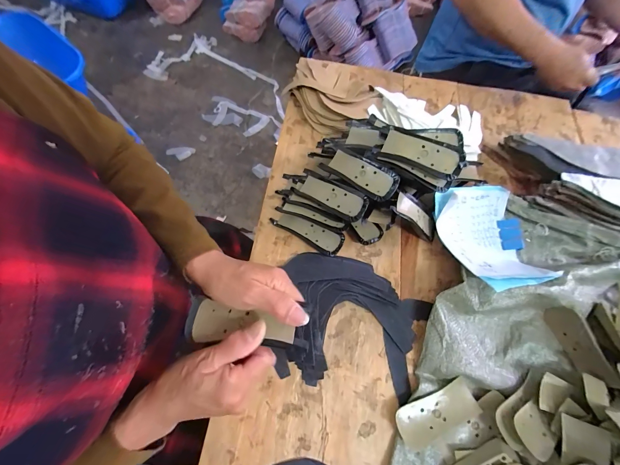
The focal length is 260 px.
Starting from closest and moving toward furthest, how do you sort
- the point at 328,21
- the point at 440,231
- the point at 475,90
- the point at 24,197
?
1. the point at 24,197
2. the point at 440,231
3. the point at 475,90
4. the point at 328,21

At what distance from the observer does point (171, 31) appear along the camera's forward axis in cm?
161.4

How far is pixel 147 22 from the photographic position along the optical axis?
1.589m

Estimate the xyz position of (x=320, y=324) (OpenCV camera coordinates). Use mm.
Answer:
(15, 128, 363)

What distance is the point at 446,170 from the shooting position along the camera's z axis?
0.355 metres

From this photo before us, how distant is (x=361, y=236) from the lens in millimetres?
416

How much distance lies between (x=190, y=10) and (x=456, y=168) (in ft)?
6.600

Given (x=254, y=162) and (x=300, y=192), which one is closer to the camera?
(x=300, y=192)

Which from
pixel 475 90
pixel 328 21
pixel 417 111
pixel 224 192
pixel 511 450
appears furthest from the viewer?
pixel 328 21

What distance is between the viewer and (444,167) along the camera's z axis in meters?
0.355

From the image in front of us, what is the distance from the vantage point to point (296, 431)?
324mm

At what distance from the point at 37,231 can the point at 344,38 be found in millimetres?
1673

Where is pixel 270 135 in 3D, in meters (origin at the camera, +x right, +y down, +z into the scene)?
(-0.211, -0.516, 1.386)

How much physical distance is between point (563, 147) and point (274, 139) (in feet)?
3.829

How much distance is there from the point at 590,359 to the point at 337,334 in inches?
13.40

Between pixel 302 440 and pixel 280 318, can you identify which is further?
pixel 302 440

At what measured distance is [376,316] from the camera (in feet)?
1.244

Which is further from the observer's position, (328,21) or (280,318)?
(328,21)

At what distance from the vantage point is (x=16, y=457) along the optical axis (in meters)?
0.153

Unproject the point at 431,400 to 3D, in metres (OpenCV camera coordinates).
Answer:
(0.155, 0.215, 0.333)

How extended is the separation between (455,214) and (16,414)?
1.639ft

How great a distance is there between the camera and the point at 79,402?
6.92 inches

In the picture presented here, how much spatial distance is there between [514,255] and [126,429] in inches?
21.74
